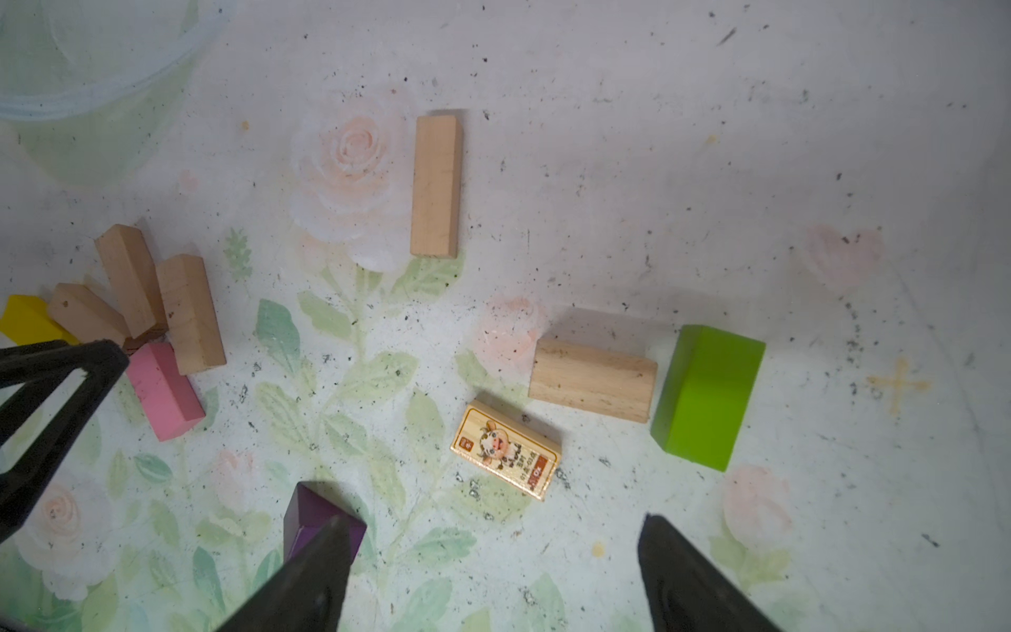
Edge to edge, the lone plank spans 3 cm.
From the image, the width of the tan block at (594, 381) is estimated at 3 cm.
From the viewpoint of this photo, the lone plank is 21 cm away.
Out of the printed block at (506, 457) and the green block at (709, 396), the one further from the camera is the printed block.
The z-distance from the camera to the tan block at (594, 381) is 18 cm.
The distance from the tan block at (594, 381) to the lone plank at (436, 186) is 14 cm.
